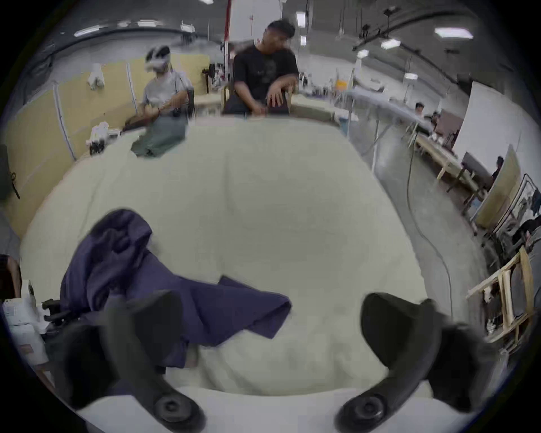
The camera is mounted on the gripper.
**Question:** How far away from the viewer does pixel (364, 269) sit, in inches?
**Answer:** It's 8.3 in away.

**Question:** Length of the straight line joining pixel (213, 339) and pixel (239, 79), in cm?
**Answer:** They're about 134.1 cm apart.

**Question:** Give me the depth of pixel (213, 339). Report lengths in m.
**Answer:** Approximately 0.140 m.

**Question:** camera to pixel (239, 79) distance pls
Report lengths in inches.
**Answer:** About 33.7 in from the camera.

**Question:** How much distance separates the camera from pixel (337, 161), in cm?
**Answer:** Looks like 43.5 cm.

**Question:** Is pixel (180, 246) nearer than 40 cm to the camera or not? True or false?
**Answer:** true

